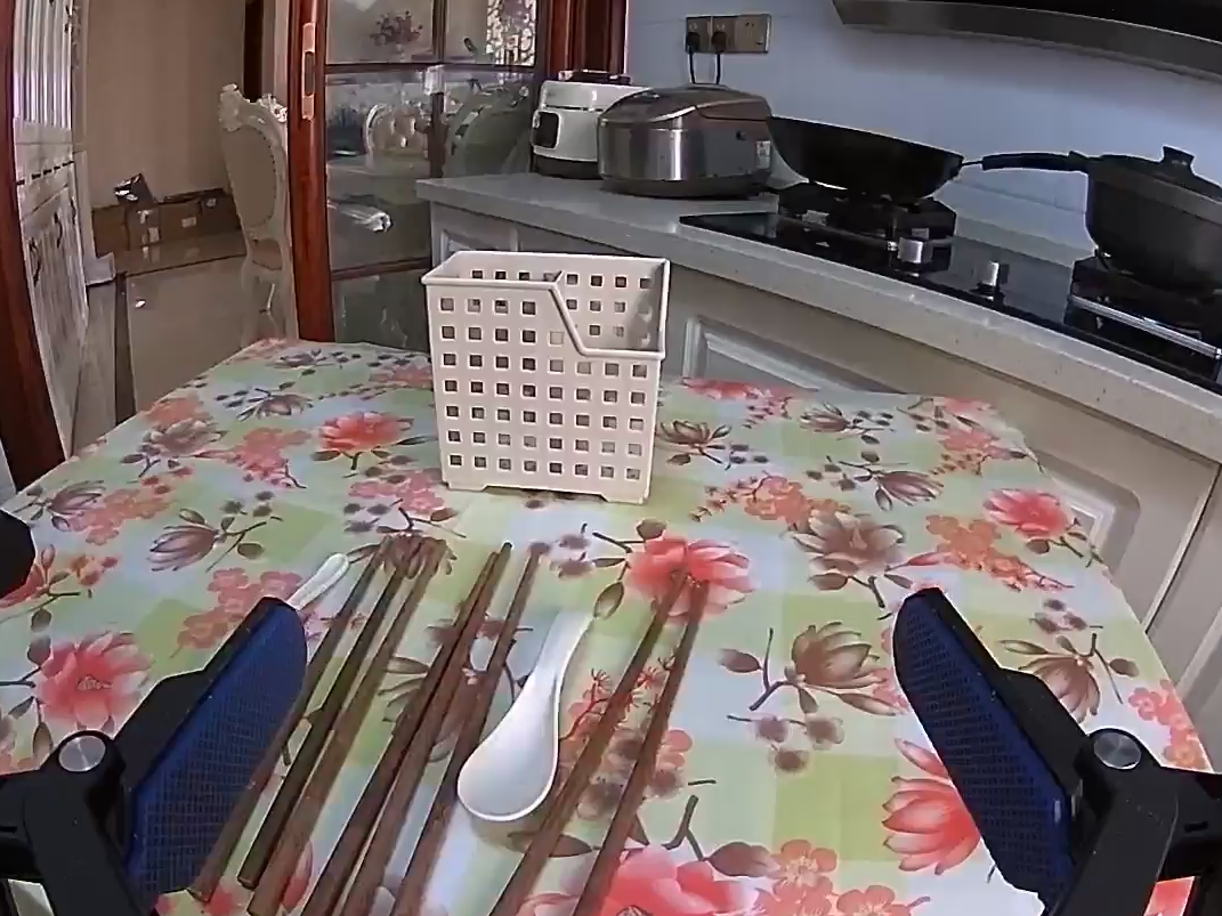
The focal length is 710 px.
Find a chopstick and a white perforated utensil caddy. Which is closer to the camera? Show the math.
Chopstick: at (587, 762), depth ≈ 27.3 cm
White perforated utensil caddy: at (549, 350), depth ≈ 42.9 cm
Depths: 27.3 < 42.9
Answer: chopstick
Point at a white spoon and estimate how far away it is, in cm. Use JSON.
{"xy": [504, 778], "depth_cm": 25.2}
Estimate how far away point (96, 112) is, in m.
4.12
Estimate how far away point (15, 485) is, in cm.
112.9
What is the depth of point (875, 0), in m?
1.03
